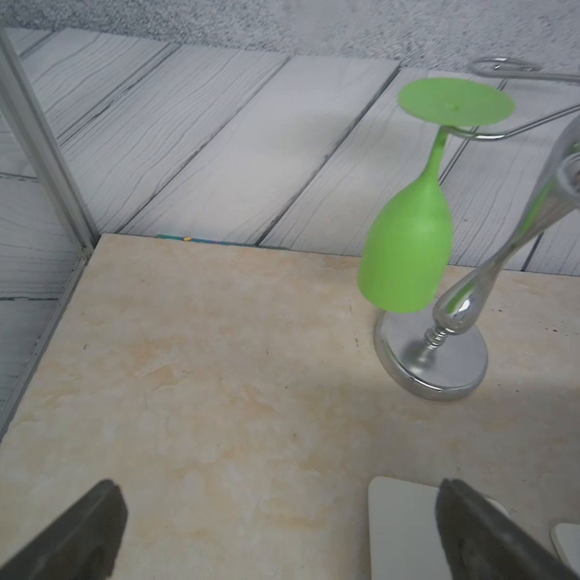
fingertips → the curled stand at pixel column 431, row 349	38.9 cm
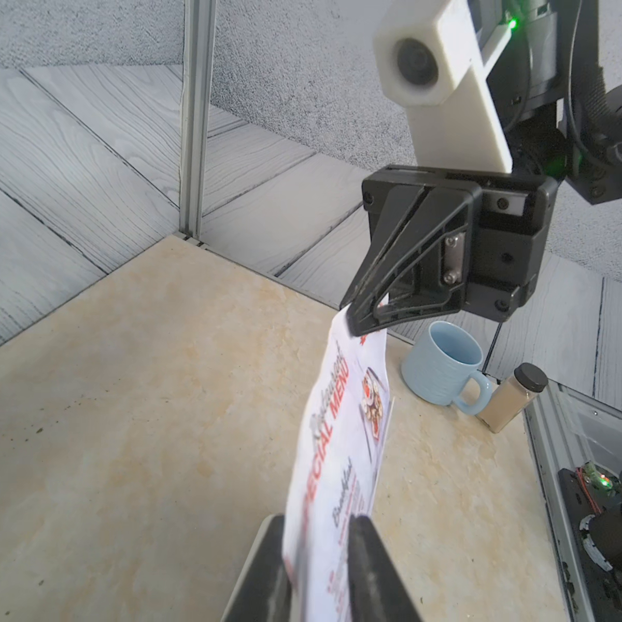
fingertips → the blue mug at pixel column 445, row 357	43.8 cm
